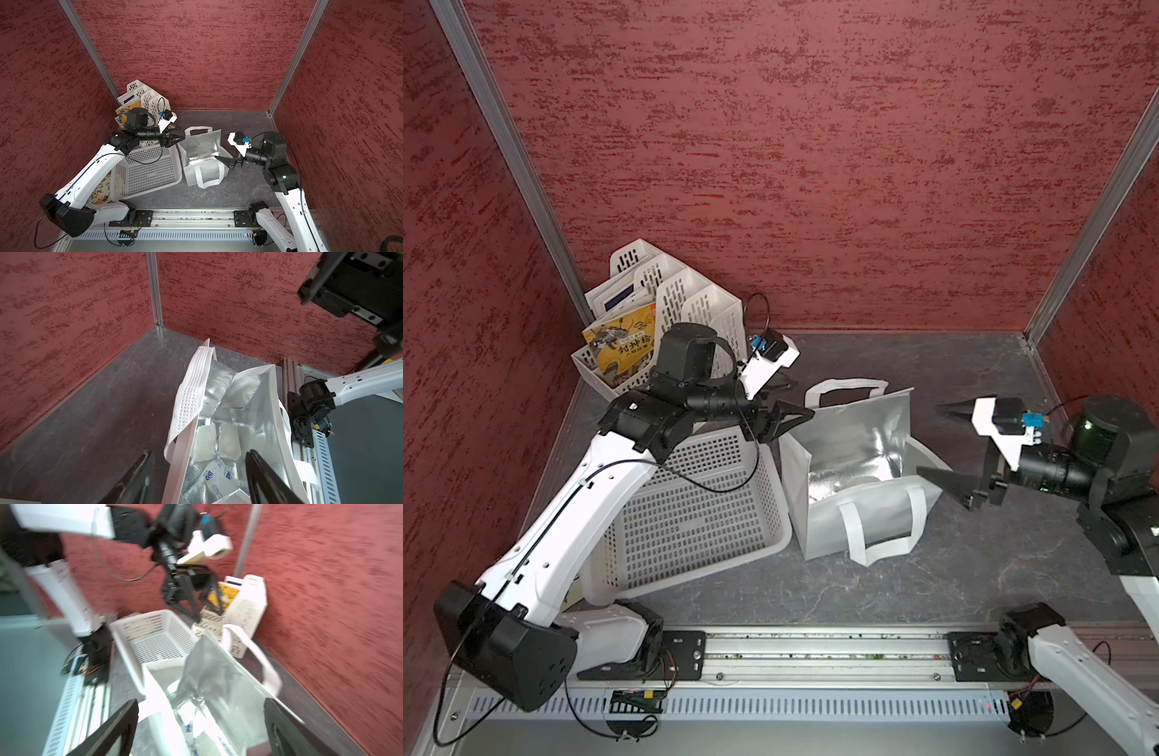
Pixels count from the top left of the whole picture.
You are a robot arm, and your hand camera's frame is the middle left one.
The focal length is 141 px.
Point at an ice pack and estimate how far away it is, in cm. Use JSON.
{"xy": [229, 439], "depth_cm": 40.4}
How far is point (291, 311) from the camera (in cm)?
59.1
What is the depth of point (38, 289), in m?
0.351
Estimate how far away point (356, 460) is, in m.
0.436
